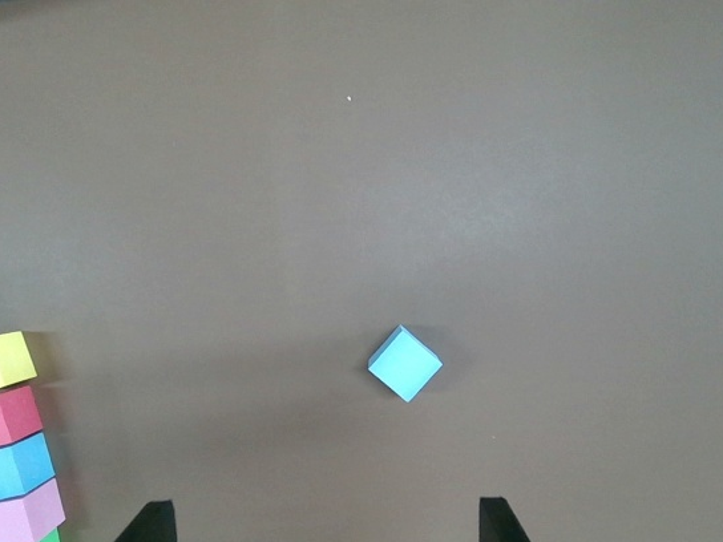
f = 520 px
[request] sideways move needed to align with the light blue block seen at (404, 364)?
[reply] right: 0.063 m
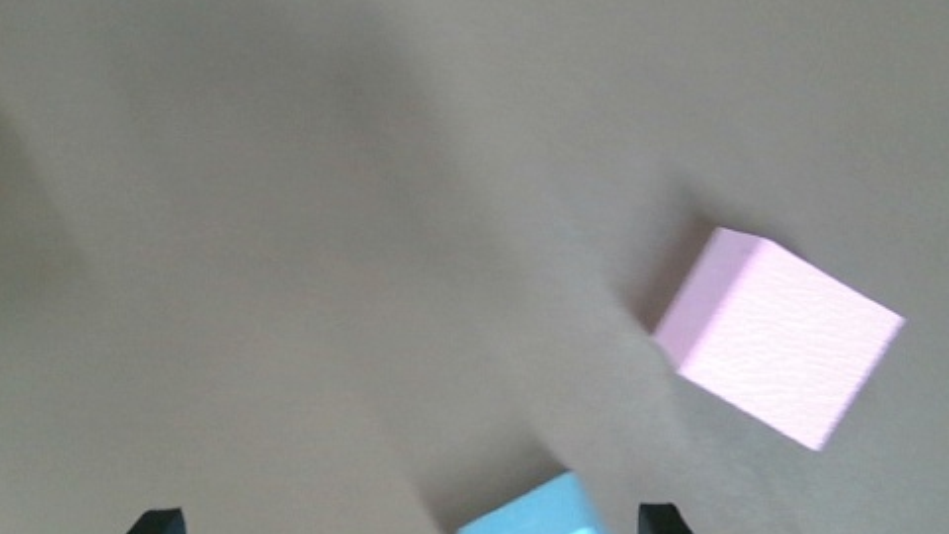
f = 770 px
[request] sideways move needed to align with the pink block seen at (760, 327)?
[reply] right: 0.124 m
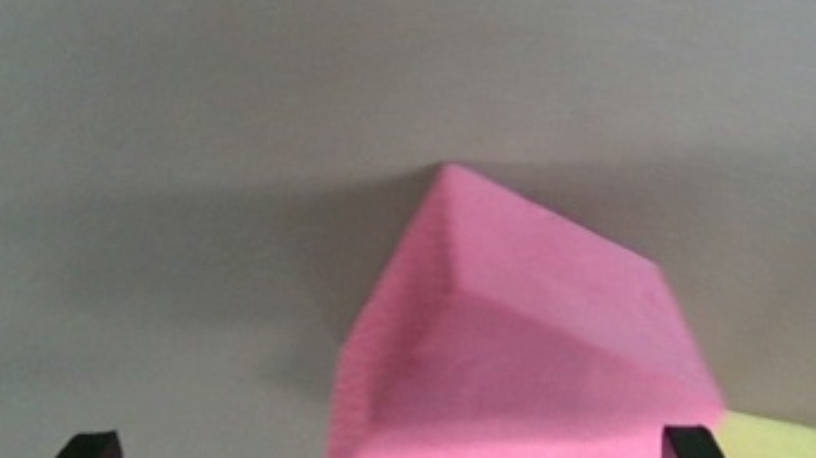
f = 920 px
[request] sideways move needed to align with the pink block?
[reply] right: 0.023 m
